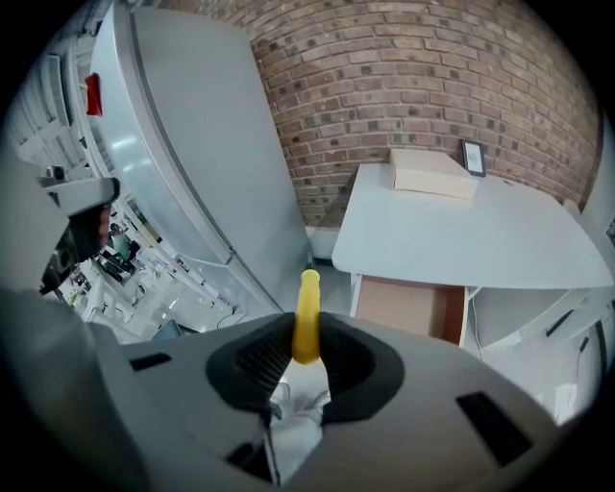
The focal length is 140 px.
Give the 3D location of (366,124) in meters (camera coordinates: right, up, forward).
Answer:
(0.256, 0.511, 0.489)

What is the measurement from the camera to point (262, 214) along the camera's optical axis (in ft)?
1.824

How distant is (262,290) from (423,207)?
629mm

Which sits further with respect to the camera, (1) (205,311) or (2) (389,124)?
(1) (205,311)

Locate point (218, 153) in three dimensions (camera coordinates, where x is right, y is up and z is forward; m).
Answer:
(-0.251, 0.261, 0.339)

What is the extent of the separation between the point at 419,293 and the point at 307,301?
419 mm

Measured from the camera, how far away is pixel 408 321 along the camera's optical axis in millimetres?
340

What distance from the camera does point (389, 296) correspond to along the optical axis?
15.31 inches

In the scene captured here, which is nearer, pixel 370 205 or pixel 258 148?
pixel 370 205

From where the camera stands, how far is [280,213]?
0.673 m

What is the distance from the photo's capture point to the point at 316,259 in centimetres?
117.4

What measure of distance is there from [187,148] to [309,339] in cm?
44.7

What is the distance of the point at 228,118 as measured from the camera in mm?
337

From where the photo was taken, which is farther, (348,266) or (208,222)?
(208,222)

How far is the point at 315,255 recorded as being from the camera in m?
1.144

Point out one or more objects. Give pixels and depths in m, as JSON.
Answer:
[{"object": "drawer", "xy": [413, 308], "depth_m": 0.348}, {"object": "flat cardboard box", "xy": [432, 172], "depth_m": 0.291}, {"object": "yellow handle", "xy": [307, 308], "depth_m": 0.118}]

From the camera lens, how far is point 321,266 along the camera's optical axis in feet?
3.877

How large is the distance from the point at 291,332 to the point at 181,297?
6.443 feet
